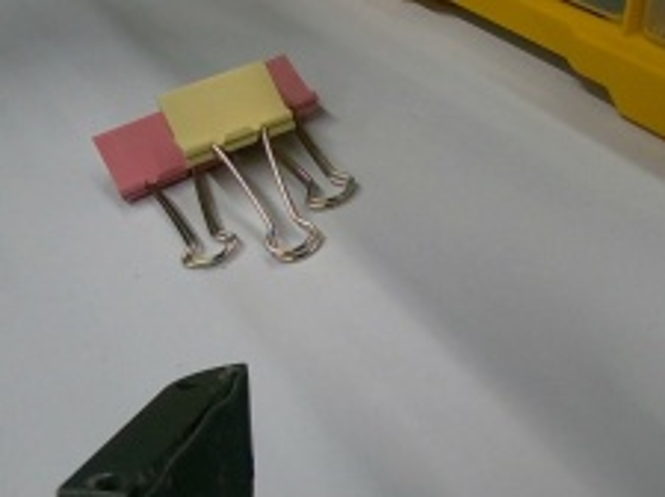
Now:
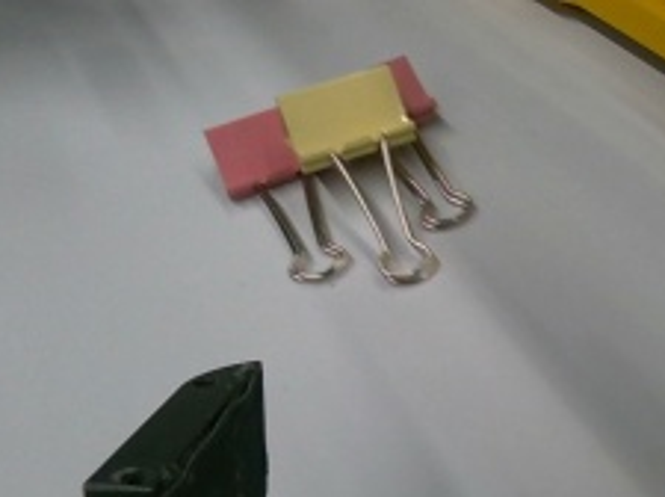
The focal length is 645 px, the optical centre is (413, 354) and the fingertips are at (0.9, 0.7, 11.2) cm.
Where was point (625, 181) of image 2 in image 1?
[496, 150]
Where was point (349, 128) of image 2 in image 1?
[228, 121]
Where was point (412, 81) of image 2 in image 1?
[292, 76]
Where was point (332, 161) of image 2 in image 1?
[215, 152]
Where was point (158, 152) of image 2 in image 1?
[49, 163]
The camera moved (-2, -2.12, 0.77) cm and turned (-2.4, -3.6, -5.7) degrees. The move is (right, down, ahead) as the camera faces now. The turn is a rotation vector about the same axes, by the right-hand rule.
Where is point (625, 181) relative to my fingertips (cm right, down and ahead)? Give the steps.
In image 1: (496, 150)
Lens distortion: small
Without the rotation = (496, 150) rotated by (2.4, 3.6, 5.7) degrees = (561, 129)
Shift in x = 561 − 625 = -64 px
Pixels from centre = 561 − 413 = 148 px
Depth = (focal length × move right − pixels from centre × move ahead) / shift = (645 × (-2) − 148 × 0.77) / (-64) = (-1290 − 113.96) / (-64) = -1403.96 / (-64) = 21.9 cm
Right of the camera = (x − centre x) × depth / focal length = (625 − 413) × 21.9 / 645 = 7.2 cm
Down from the camera = (y − centre y) × depth / focal length = (181 − 354) × 21.9 / 645 = -5.9 cm
From the fingertips = (right, down, depth) − fingertips = (7.2, -5.9, 21.9) − (0.9, 0.7, 11.2) = (6.3, -6.6, 10.7) cm
If I closed now, would that point be between the fingertips? no
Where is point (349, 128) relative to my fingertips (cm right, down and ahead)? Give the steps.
In image 1: (228, 121)
Lens distortion: small
Without the rotation = (228, 121) rotated by (2.4, 3.6, 5.7) degrees = (294, 78)
Shift in x = 294 − 349 = -55 px
Pixels from centre = 294 − 413 = -119 px
Depth = (focal length × move right − pixels from centre × move ahead) / shift = (645 × (-2) − (-119) × 0.77) / (-55) = (-1290 − (-91.63)) / (-55) = -1198.37 / (-55) = 21.8 cm
Right of the camera = (x − centre x) × depth / focal length = (349 − 413) × 21.8 / 645 = -2.2 cm
Down from the camera = (y − centre y) × depth / focal length = (128 − 354) × 21.8 / 645 = -7.6 cm
From the fingertips = (right, down, depth) − fingertips = (-2.2, -7.6, 21.8) − (0.9, 0.7, 11.2) = (-3.1, -8.3, 10.6) cm
If I closed now, would that point be between the fingertips? no
